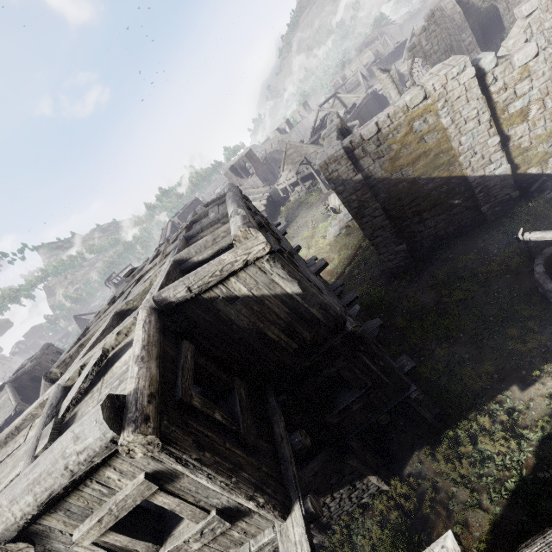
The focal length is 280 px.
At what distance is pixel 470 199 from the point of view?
40.1ft

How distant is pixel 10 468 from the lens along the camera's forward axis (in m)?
4.44

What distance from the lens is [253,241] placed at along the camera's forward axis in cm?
491

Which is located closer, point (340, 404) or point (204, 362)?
point (204, 362)

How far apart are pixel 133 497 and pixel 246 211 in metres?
5.17

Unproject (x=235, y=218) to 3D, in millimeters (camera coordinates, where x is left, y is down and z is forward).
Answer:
(850, -1190, 5727)

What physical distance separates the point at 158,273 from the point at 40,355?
952 inches

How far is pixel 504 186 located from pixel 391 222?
14.6 ft

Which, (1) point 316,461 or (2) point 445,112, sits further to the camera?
(2) point 445,112

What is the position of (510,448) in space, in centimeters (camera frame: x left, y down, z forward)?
(-552, 406, 651)

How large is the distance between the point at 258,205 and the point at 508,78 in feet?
106

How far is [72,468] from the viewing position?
3.04 m

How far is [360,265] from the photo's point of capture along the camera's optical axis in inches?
735

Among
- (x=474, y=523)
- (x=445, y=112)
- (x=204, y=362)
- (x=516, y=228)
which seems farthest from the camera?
(x=516, y=228)

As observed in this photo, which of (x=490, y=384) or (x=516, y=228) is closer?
(x=490, y=384)

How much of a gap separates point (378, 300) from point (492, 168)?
24.1ft

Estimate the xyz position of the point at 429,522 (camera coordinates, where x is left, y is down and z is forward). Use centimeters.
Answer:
(-372, 594, 666)

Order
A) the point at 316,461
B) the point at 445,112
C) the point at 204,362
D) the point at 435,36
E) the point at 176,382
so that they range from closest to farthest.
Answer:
the point at 176,382, the point at 204,362, the point at 316,461, the point at 445,112, the point at 435,36

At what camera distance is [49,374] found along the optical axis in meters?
7.65

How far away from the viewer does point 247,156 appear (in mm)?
57031

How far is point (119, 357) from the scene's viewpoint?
4.66 meters

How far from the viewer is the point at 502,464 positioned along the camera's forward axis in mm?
6422

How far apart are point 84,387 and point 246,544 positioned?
3.46 m
